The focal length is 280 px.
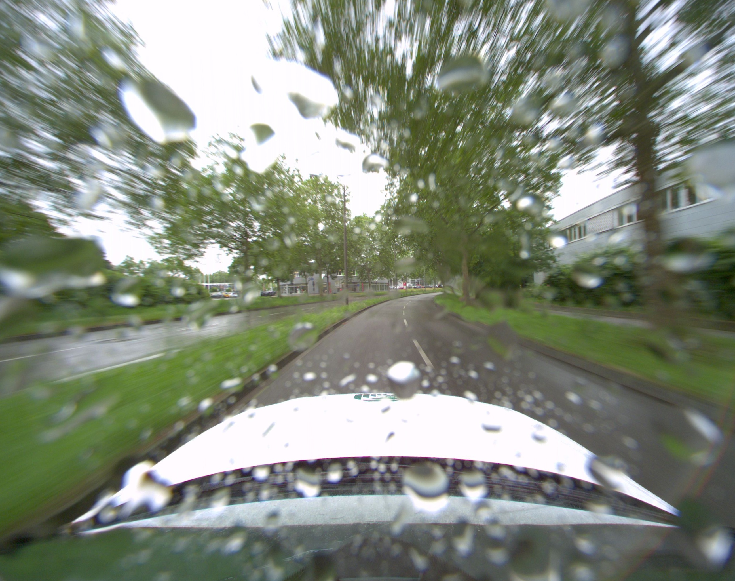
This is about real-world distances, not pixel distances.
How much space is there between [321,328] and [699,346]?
30.3ft

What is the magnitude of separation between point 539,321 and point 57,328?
17720mm

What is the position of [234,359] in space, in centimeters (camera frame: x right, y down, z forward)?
(-257, 129, 509)

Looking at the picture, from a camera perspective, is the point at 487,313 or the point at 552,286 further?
the point at 552,286

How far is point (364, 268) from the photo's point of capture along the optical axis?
215 ft

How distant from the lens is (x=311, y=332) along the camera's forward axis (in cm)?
847

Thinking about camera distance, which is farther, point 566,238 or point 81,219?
point 566,238

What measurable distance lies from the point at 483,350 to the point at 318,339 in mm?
4787

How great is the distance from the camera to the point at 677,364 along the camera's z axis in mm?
4696

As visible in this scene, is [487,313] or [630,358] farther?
[487,313]

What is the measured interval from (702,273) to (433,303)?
2190 centimetres

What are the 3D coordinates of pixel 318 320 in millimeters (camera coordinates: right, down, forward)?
(-2148, 1208, 10809)

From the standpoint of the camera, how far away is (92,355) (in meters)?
7.02

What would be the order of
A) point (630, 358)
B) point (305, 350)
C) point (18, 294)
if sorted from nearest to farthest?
point (630, 358)
point (305, 350)
point (18, 294)

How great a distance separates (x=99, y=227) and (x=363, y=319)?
1323 centimetres

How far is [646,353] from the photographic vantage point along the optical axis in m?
5.53

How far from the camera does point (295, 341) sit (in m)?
7.09

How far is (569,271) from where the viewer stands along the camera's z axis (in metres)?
19.6

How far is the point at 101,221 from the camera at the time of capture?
12.6m

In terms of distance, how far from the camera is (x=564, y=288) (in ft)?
66.0

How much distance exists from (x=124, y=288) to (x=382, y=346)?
25.8 metres

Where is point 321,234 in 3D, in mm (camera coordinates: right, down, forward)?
(-7166, -7416, 38172)

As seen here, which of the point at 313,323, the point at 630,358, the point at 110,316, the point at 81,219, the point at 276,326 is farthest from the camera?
the point at 81,219
